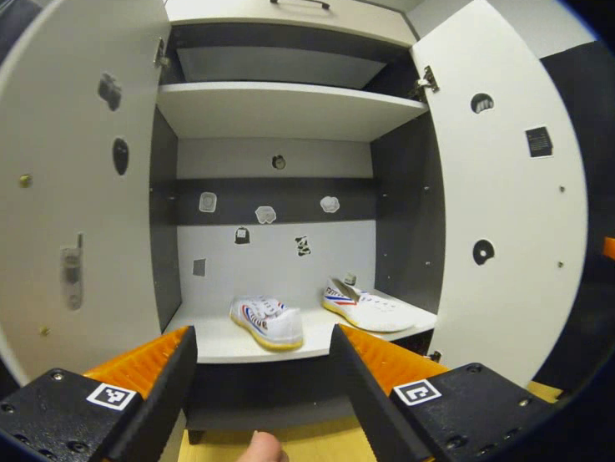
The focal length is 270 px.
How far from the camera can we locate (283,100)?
15.64 inches

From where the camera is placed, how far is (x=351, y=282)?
2.217ft

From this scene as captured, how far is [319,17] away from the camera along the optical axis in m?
0.345

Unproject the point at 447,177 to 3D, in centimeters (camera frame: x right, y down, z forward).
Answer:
(26.5, -10.3, 43.8)

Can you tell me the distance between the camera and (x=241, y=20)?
12.62 inches

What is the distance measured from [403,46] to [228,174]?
20.37 inches

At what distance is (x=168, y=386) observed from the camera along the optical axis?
0.084 metres

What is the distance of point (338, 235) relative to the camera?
0.650 meters

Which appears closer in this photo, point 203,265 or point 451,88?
point 451,88

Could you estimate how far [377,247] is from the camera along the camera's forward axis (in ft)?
2.218

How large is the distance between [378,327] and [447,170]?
0.330 metres

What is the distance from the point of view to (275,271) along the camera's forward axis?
0.605 metres

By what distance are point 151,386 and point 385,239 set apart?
2.041 feet

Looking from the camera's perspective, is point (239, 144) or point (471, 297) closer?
point (471, 297)

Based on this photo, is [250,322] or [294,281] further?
[294,281]

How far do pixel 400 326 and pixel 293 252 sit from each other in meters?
0.319

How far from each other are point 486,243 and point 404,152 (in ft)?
0.962

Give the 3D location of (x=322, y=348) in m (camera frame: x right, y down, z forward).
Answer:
(0.030, 0.201, 0.368)

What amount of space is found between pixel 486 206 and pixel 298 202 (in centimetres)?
40.3

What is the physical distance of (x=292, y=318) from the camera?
0.365 m

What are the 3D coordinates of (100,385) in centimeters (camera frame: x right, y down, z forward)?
(-6.8, 6.6, 5.7)
